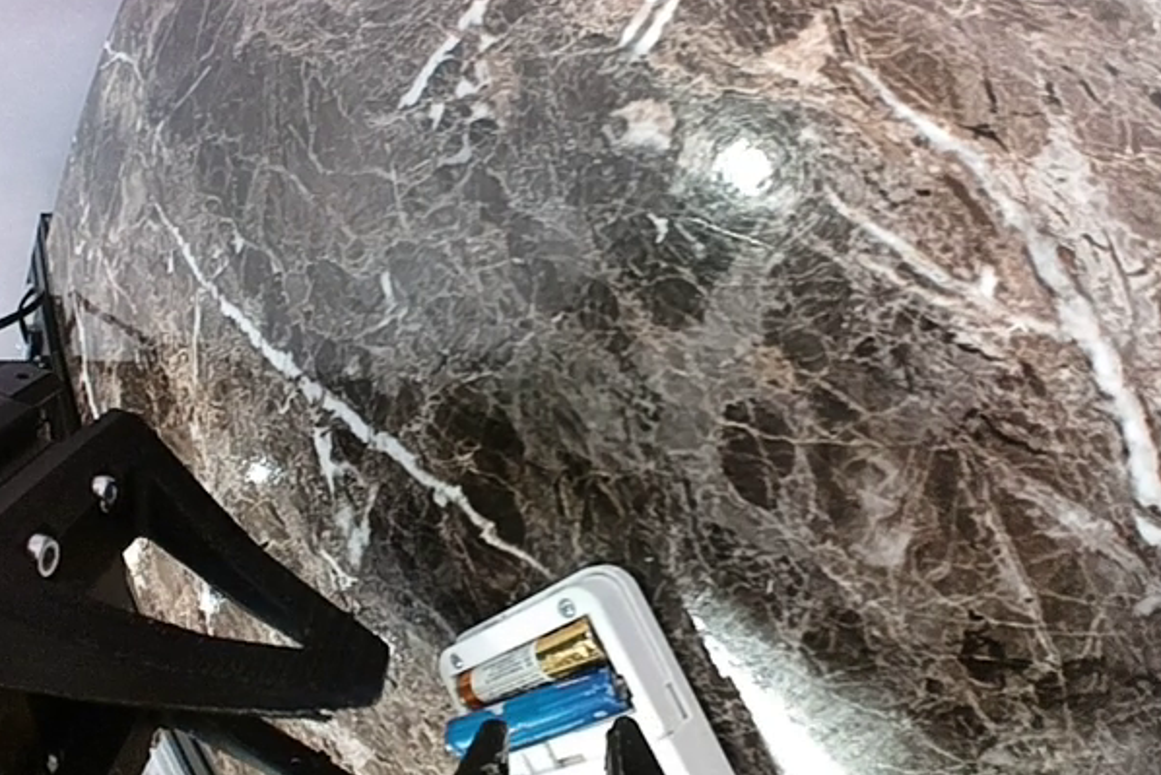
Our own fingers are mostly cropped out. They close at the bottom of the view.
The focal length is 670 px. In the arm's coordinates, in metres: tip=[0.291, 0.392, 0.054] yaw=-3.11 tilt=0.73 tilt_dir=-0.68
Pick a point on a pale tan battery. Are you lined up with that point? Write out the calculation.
Pale tan battery: pixel (569, 649)
Spot straight below the gripper: (645, 683)
Gap right in the picture ≈ -0.016 m
Gap up in the picture ≈ 0.004 m
Picture right, in the arm's axes = (cos(yaw), sin(yaw)) = (cos(-3.11), sin(-3.11)) = (-1.000, -0.032)
Picture up, in the arm's axes = (-sin(yaw), cos(yaw)) = (0.032, -1.000)
Move = gap right × picture right + gap up × picture up = -0.016 × (-1.000, -0.032) + 0.004 × (0.032, -1.000) = (0.016, -0.003) m
New position = tip + move = (0.291, 0.392) + (0.016, -0.003) = (0.307, 0.389) m
Length of the move = √(0.016² + (-0.003)²) = 0.016 m
Lined up (within 0.02 m)? 0.016 < 0.02, so yes
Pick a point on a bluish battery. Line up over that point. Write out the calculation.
Bluish battery: pixel (540, 715)
Spot straight below the gripper: (645, 683)
Gap right in the picture ≈ -0.020 m
Gap up in the picture ≈ -0.010 m
Picture right, in the arm's axes = (cos(yaw), sin(yaw)) = (cos(-3.11), sin(-3.11)) = (-1.000, -0.032)
Picture up, in the arm's axes = (-sin(yaw), cos(yaw)) = (0.032, -1.000)
Move = gap right × picture right + gap up × picture up = -0.020 × (-1.000, -0.032) + (-0.010) × (0.032, -1.000) = (0.020, 0.011) m
New position = tip + move = (0.291, 0.392) + (0.020, 0.011) = (0.311, 0.403) m
Length of the move = √(0.020² + 0.011²) = 0.023 m
Already lined up (within 0.02 m)? 0.023 ≥ 0.02, so no
